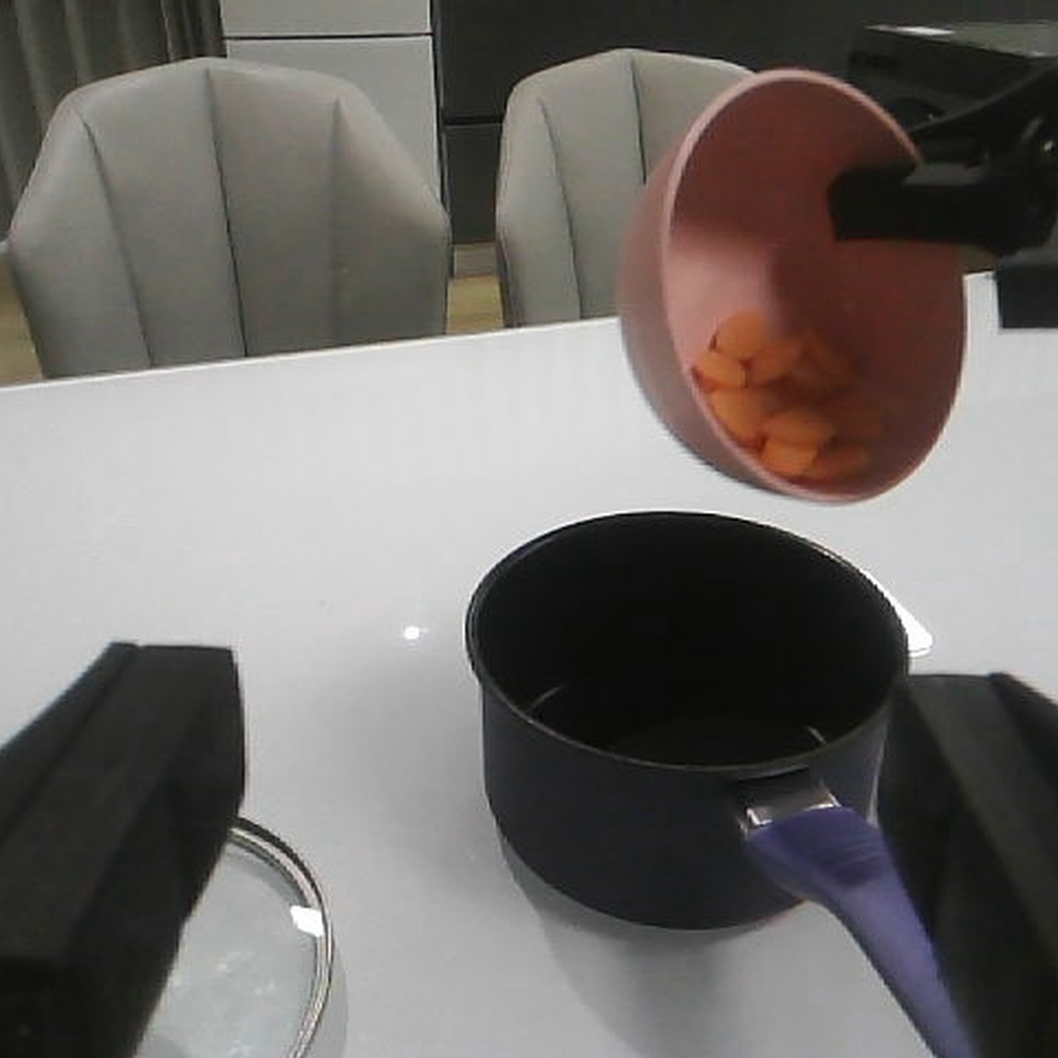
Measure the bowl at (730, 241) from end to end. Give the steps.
True size ≈ 13.1 cm
Edges: (743, 479), (854, 89)
Size in pixels = √((854 − 743)² + (479 − 89)²) = 405 px
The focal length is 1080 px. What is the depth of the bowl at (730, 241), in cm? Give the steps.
Depth = focal length × true size ÷ size in pixels = 1080 × 13.1 ÷ 405 = 34.9 cm
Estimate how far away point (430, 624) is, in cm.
55.1
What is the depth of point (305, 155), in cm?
121.1
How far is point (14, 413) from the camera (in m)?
0.771
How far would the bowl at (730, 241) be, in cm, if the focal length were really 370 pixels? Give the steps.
Depth = focal length × true size ÷ size in pixels = 370 × 13.1 ÷ 405 = 12.0 cm
